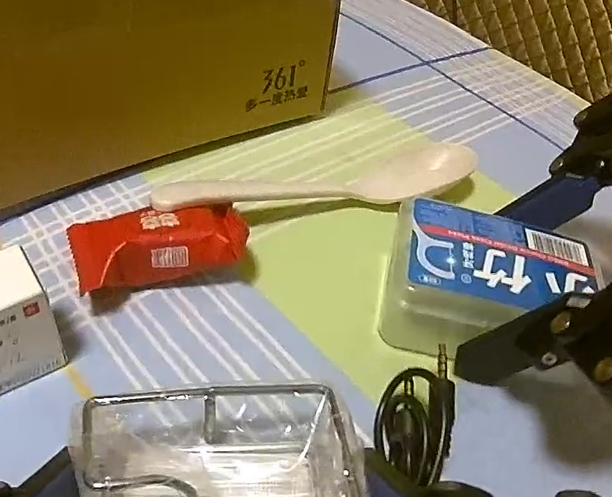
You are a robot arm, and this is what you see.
nearest pick (the spot at pixel (157,1), the spot at pixel (276,42)):
The spot at pixel (157,1)
the spot at pixel (571,366) behind the spot at pixel (5,404) (depth):
4.5 cm
spatial distance the spot at pixel (157,1) to the spot at pixel (236,85):
6.5 cm
lens-to-spot at pixel (236,85) distance:
27.5 cm
the spot at pixel (72,306) depth (from camera):
21.1 cm
depth at the spot at pixel (206,68):
25.8 cm
